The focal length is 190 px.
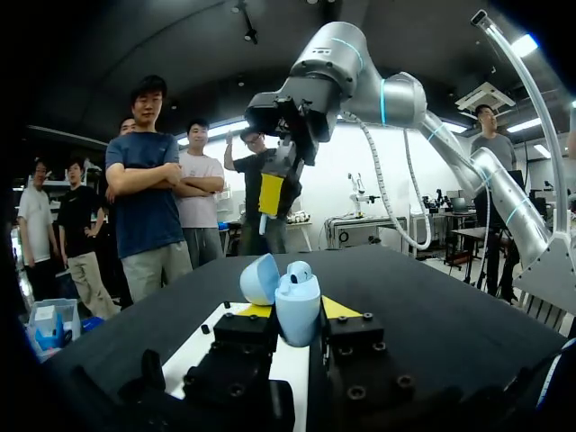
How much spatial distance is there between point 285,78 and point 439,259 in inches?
157.00

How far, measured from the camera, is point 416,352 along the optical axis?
145mm

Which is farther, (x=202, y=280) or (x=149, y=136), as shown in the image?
(x=149, y=136)

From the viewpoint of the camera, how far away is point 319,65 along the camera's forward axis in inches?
6.87

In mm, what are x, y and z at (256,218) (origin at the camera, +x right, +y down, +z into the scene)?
(-344, -64, 1455)

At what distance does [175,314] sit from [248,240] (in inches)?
47.43

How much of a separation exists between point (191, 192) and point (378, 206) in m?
2.654

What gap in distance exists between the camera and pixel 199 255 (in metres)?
1.206

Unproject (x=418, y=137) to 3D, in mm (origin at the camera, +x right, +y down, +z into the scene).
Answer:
(2276, -1737, 2888)

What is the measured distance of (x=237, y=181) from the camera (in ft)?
10.694

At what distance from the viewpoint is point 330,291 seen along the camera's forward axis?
355 millimetres

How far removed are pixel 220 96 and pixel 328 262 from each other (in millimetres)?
3684

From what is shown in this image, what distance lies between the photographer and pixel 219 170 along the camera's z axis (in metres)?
1.282

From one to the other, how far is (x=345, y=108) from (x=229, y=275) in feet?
1.625

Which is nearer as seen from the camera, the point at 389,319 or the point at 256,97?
the point at 256,97

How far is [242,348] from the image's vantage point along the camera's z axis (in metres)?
0.065

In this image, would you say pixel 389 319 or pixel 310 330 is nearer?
pixel 310 330

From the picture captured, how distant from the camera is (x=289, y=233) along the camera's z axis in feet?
10.433

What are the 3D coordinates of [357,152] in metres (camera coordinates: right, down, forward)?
(0.964, -1.257, 2.962)

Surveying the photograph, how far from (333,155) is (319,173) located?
1.324 ft

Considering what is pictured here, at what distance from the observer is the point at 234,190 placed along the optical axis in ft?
10.717

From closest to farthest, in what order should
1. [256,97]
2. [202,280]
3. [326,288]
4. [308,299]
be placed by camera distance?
[308,299] → [256,97] → [326,288] → [202,280]

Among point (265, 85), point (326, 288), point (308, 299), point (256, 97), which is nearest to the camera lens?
point (308, 299)
